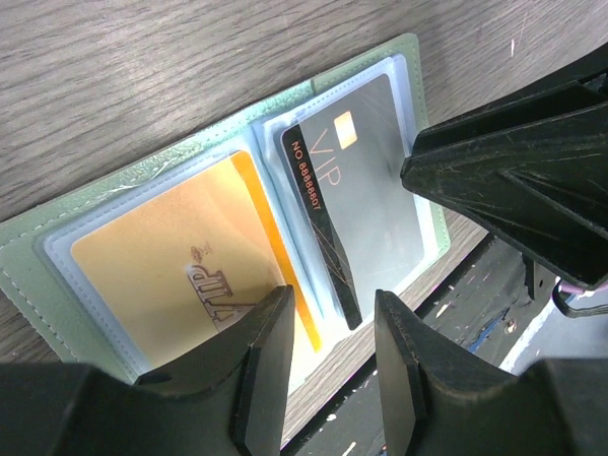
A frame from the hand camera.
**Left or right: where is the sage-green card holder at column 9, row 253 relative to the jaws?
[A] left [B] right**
[A] left

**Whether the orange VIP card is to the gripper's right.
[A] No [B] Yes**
[A] No

